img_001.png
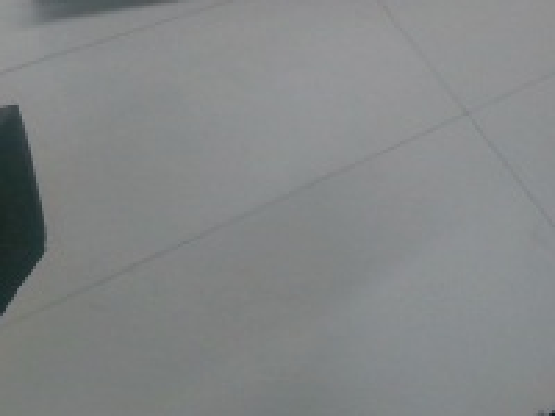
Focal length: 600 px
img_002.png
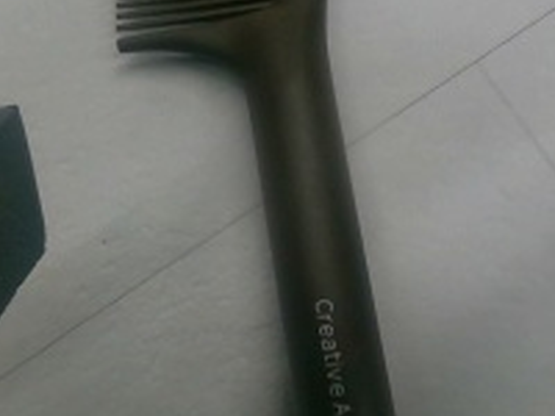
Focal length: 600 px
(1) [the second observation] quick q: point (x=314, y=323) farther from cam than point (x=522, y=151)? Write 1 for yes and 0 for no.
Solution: 0
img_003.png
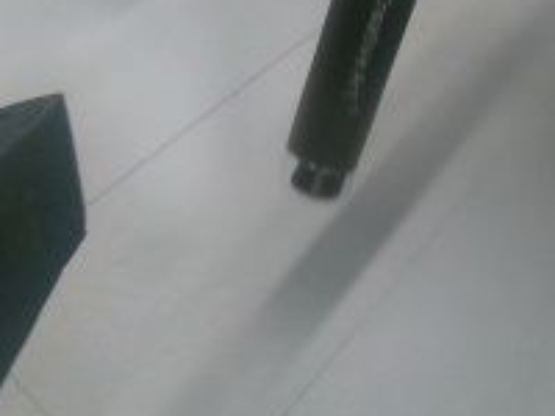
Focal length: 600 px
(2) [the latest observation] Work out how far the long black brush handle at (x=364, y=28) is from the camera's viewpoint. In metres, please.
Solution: Looks like 0.137 m.
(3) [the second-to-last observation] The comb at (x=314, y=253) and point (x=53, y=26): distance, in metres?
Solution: About 0.079 m apart.
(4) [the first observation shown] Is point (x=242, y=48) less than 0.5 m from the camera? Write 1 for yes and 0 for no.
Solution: 1
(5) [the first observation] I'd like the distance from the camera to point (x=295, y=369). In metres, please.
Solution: 0.194 m from the camera.
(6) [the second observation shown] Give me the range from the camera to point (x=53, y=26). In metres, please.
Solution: 0.136 m.
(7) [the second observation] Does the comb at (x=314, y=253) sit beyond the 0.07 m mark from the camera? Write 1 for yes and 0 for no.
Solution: 1
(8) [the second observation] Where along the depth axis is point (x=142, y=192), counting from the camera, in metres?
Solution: Point (x=142, y=192) sits about 0.133 m away.
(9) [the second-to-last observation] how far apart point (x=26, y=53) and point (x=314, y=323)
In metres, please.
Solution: Around 0.087 m.
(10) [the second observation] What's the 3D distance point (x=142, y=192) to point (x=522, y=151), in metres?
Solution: It comes to 0.087 m.
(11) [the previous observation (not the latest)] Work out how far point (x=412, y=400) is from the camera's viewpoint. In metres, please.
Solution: Roughly 0.130 m from the viewpoint.
